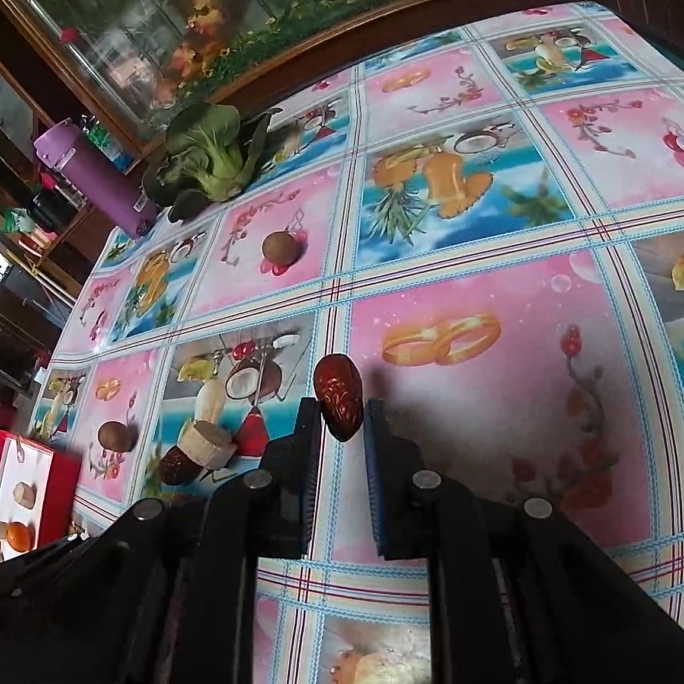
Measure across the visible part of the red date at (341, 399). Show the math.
Actual span ~ 2.9 cm
Endpoints: (328, 355), (353, 436)
Apparent span = sqrt((353 - 328)**2 + (436 - 355)**2) = 85 px
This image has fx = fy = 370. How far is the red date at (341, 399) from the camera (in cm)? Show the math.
Distance = focal length * actual span / apparent span = 370 * 2.9 / 85 = 12.6 cm
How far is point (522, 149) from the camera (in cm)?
19.5
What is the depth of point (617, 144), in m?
0.159
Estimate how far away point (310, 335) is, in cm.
19.3
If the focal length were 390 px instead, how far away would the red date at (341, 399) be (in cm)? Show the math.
Distance = focal length * actual span / apparent span = 390 * 2.9 / 85 = 13.3 cm
